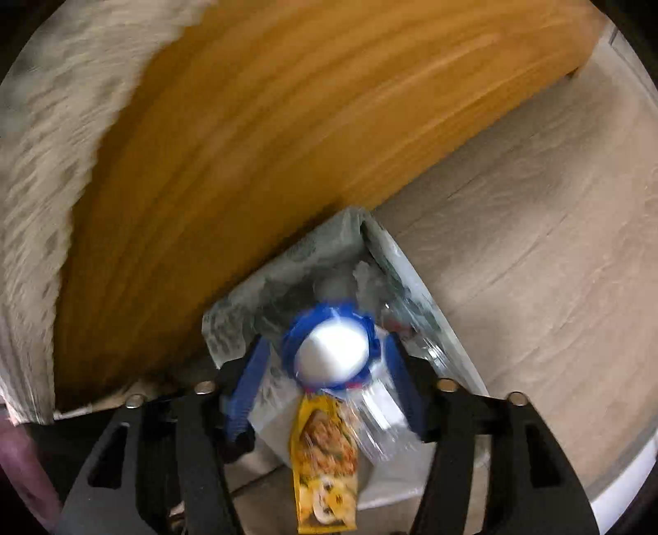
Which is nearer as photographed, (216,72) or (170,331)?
(216,72)

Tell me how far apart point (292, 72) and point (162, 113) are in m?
0.053

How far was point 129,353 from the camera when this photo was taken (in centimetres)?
21.8

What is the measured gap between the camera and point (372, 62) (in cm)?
8.9

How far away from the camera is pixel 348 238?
8.26 inches

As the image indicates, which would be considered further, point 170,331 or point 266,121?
point 170,331

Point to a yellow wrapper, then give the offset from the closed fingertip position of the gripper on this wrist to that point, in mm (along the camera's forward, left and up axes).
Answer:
[325, 465], offset (65, 2, -149)

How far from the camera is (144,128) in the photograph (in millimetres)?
60

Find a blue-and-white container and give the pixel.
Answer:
(331, 356)

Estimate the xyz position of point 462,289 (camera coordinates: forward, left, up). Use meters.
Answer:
(0.333, -0.199, -0.023)

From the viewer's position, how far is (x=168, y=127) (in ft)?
0.221

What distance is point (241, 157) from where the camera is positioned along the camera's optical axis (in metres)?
0.108

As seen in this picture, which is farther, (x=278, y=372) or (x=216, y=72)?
(x=278, y=372)

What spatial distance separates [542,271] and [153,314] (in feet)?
1.646

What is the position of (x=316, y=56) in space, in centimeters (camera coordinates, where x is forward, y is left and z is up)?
(7.5, 0.4, 8.7)

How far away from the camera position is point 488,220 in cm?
32.0

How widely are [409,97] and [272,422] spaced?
306 mm

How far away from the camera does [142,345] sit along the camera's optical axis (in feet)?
0.741

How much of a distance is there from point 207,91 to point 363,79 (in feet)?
0.255

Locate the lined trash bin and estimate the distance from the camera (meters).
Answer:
(255, 284), 0.224 meters
